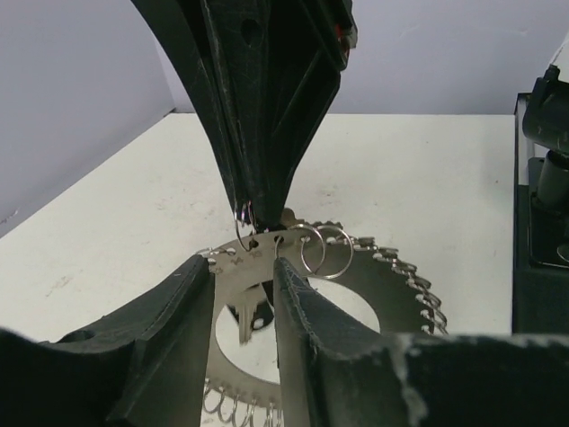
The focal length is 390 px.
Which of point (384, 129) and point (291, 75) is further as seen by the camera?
point (384, 129)

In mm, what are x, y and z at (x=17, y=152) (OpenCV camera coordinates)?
(-471, -108, 647)

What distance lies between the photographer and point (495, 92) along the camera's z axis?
682 millimetres

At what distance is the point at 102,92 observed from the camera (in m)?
0.783

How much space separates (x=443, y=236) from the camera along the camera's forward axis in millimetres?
445

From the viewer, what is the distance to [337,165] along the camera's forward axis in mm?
603

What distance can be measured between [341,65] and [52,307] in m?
0.447

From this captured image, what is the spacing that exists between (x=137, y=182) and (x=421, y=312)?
0.596 m

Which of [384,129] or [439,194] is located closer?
[439,194]

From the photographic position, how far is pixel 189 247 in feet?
1.642

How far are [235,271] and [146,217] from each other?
0.449m

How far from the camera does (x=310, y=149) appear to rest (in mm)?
656

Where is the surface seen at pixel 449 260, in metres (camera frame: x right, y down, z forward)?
(0.171, 0.049, 0.416)

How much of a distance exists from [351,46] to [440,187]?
388 millimetres

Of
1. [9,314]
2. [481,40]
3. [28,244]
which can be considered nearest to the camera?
[9,314]

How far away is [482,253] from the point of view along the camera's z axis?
1.370 feet

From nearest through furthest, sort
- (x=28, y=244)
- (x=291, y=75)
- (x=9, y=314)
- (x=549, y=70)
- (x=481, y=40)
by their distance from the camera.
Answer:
(x=291, y=75) → (x=549, y=70) → (x=9, y=314) → (x=28, y=244) → (x=481, y=40)

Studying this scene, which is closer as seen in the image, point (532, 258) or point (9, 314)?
point (532, 258)

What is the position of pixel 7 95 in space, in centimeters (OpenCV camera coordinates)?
(-46.4, -19.8, 61.4)

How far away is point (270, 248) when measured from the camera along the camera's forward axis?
168 mm

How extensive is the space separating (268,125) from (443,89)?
0.649 metres

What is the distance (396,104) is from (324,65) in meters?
0.631

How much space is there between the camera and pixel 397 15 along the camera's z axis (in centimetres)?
66.4
